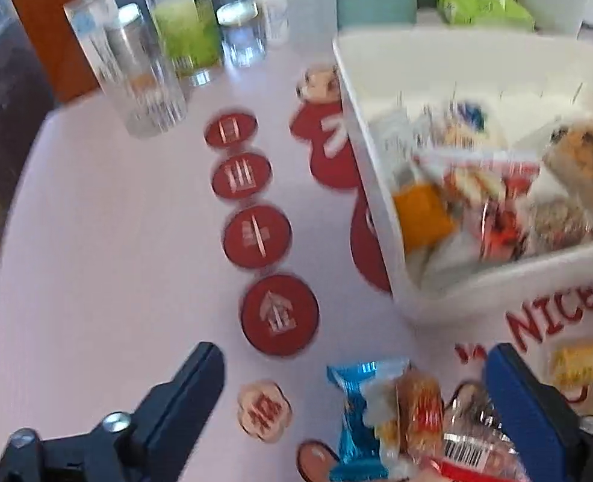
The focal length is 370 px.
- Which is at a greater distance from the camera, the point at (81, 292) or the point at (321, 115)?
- the point at (321, 115)
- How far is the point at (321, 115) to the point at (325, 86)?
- roughly 5.2 cm
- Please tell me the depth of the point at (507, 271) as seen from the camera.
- roughly 15.6 cm
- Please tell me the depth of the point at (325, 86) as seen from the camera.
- roughly 38.1 cm
